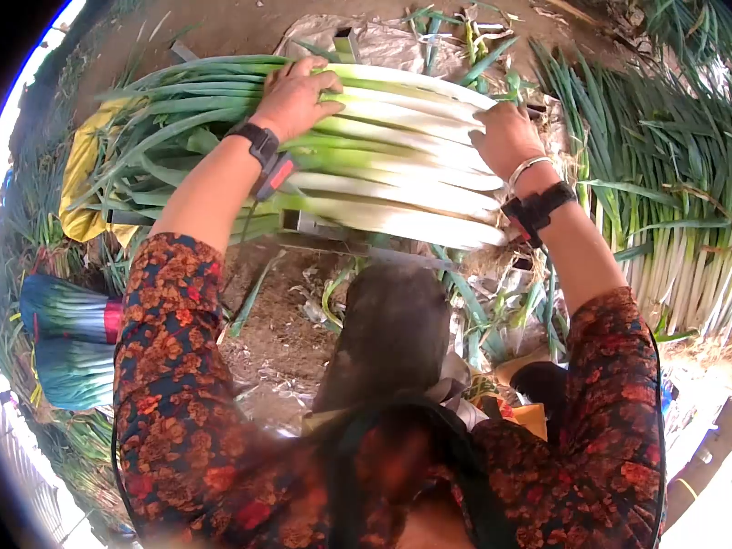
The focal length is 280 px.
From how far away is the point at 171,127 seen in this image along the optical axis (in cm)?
29.1

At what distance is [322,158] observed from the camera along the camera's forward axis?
364 mm

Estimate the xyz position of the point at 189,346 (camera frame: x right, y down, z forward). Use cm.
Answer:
(-13.0, 5.1, 17.1)

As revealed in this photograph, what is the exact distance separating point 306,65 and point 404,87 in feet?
0.524

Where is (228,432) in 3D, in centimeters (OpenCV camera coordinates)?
(-9.8, 10.6, 15.5)

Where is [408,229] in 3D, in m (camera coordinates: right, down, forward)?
(0.061, -0.065, 0.400)

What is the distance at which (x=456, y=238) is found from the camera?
40.4cm

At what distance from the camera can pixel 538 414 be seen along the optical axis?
431 millimetres

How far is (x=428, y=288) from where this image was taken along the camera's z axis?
278mm

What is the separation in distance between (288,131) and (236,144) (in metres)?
0.065

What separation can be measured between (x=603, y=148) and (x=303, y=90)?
83.5 centimetres

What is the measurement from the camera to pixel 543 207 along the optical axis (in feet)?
0.796

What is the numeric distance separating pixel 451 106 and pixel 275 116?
25.7 cm

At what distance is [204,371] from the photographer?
170mm

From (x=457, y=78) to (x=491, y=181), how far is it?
0.519 metres

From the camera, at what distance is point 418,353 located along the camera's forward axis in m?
0.281

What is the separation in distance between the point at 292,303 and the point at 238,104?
0.567 metres

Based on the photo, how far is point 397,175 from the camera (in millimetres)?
377
